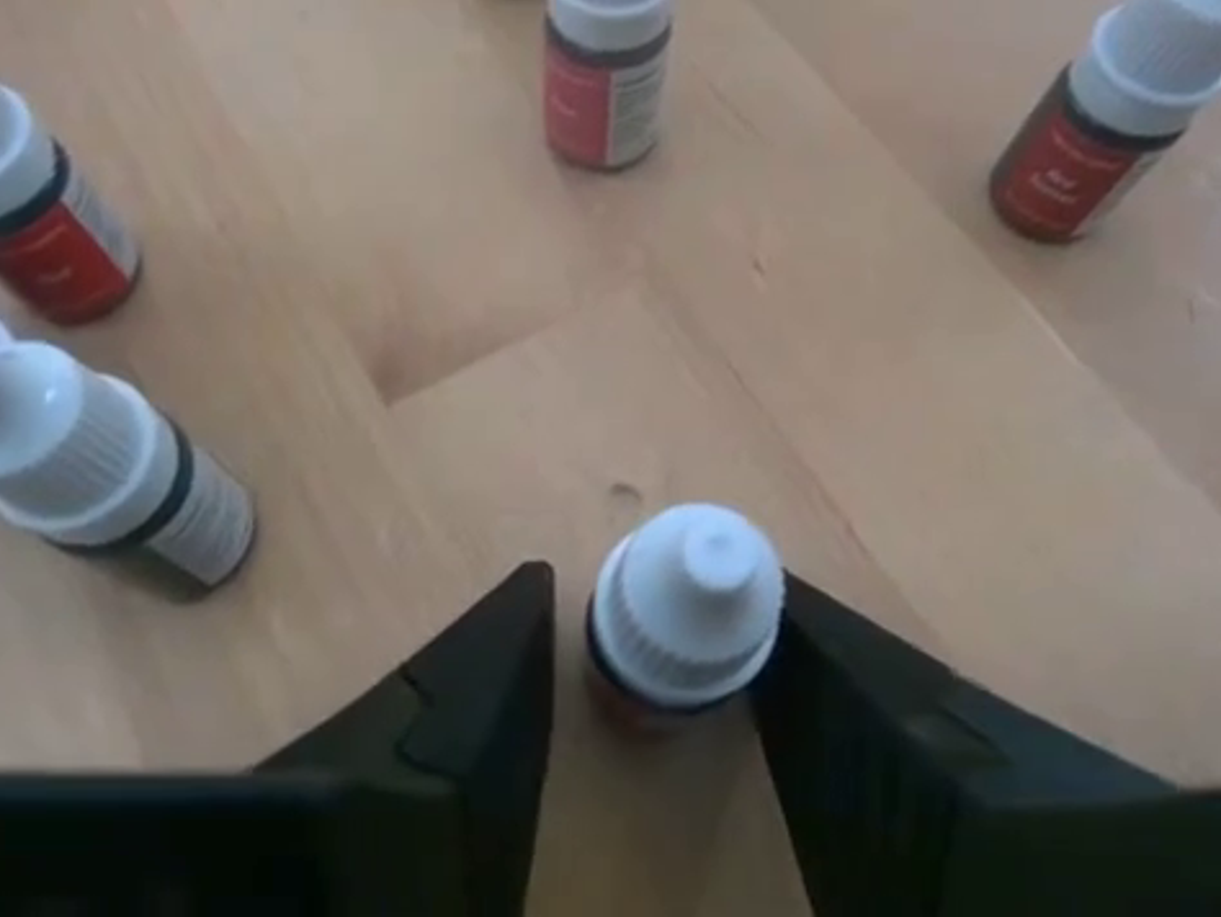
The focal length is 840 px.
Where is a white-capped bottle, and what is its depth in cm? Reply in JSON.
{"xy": [94, 475], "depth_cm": 7.9}
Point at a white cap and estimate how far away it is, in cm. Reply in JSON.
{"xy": [689, 593], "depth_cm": 7.0}
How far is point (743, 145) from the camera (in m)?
0.14
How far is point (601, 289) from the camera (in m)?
0.12
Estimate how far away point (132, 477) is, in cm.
8.2
